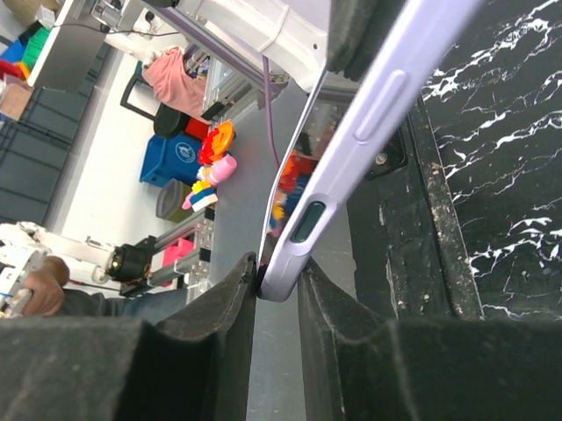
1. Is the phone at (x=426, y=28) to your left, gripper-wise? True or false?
false
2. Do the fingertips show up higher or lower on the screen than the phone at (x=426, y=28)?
lower
